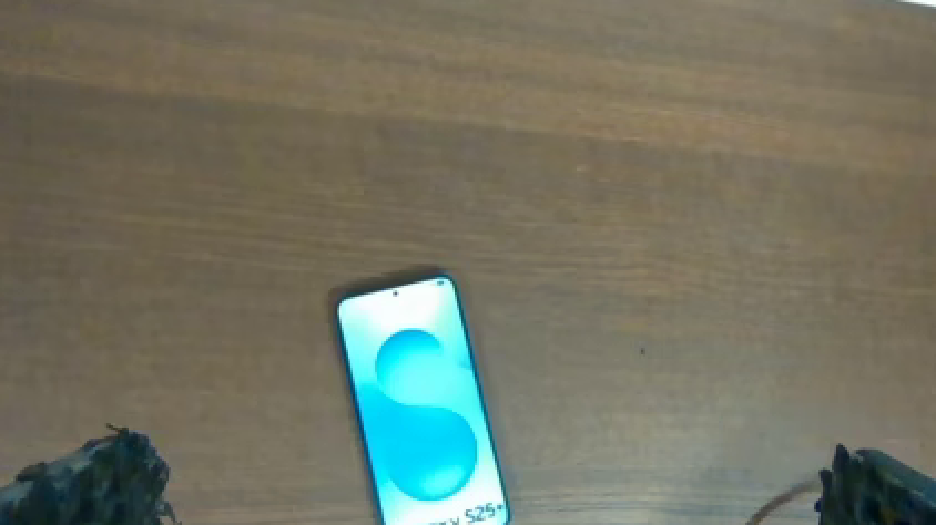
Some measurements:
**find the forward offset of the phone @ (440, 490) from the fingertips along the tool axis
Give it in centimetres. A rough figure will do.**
Estimated 25 centimetres.

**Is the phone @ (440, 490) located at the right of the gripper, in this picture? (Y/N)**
N

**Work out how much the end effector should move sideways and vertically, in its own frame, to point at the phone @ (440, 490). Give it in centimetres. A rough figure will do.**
It's 4 centimetres left and 26 centimetres down in the gripper's frame.

